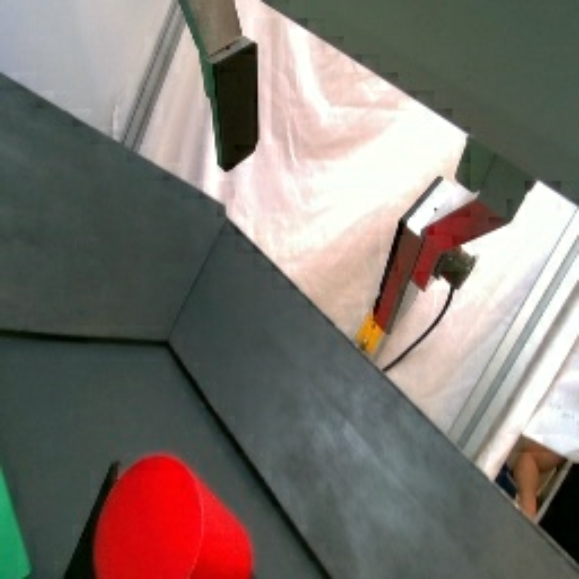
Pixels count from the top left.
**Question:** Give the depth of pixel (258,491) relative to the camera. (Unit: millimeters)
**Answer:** 418

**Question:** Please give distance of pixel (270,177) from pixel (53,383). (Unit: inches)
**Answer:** 21

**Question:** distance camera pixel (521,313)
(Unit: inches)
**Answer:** 19

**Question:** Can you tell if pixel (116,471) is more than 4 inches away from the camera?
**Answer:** yes

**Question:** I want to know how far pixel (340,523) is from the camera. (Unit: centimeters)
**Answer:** 40

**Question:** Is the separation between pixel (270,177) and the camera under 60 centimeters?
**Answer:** no

